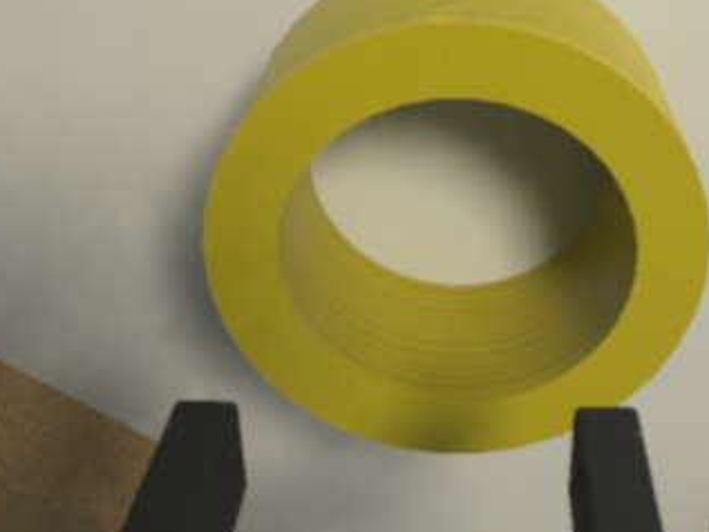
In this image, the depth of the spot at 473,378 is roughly 23.7 cm.
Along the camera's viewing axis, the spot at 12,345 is 29.6 cm out.
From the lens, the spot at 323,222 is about 25.8 cm away.
